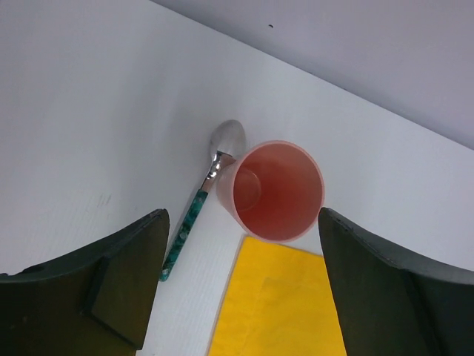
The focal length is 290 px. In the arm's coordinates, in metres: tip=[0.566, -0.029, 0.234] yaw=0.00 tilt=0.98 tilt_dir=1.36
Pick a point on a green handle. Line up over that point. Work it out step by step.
Green handle: at (200, 198)
Where the gripper would land: (192, 207)
Offset right in the picture: about 0.009 m
Offset up in the picture: about 0.010 m
Picture right, in the arm's axes = (cos(yaw), sin(yaw)) = (cos(0.00), sin(0.00)) = (1.000, 0.000)
Picture up, in the arm's axes = (-sin(yaw), cos(yaw)) = (0.000, 1.000)
Move = offset right * picture right + offset up * picture up = 0.009 * (1.000, 0.000) + 0.010 * (0.000, 1.000) = (0.009, 0.010) m
New position = tip + move = (0.566, -0.029) + (0.009, 0.010) = (0.575, -0.019) m
Distance to move = sqrt(0.009^2 + 0.010^2) = 0.013 m
Lined up before the move (within 0.02 m)? 0.013 < 0.02, so yes
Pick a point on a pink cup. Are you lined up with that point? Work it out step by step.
Pink cup: at (270, 190)
Where the gripper would land: (192, 207)
Offset right in the picture: about 0.090 m
Offset up in the picture: about 0.019 m
Picture right, in the arm's axes = (cos(yaw), sin(yaw)) = (cos(0.00), sin(0.00)) = (1.000, 0.000)
Picture up, in the arm's axes = (-sin(yaw), cos(yaw)) = (0.000, 1.000)
Move = offset right * picture right + offset up * picture up = 0.090 * (1.000, 0.000) + 0.019 * (0.000, 1.000) = (0.090, 0.019) m
New position = tip + move = (0.566, -0.029) + (0.090, 0.019) = (0.656, -0.010) m
Distance to move = sqrt(0.090^2 + 0.019^2) = 0.092 m
Lined up (within 0.02 m)? 0.092 >= 0.02, so no
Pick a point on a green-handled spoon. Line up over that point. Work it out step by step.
Green-handled spoon: at (227, 144)
Where the gripper would land: (192, 207)
Offset right in the picture: about 0.042 m
Offset up in the picture: about 0.076 m
Picture right, in the arm's axes = (cos(yaw), sin(yaw)) = (cos(0.00), sin(0.00)) = (1.000, 0.000)
Picture up, in the arm's axes = (-sin(yaw), cos(yaw)) = (0.000, 1.000)
Move = offset right * picture right + offset up * picture up = 0.042 * (1.000, 0.000) + 0.076 * (0.000, 1.000) = (0.042, 0.076) m
New position = tip + move = (0.566, -0.029) + (0.042, 0.076) = (0.608, 0.047) m
Distance to move = sqrt(0.042^2 + 0.076^2) = 0.087 m
Lined up before the move (within 0.02 m)? 0.087 >= 0.02, so no
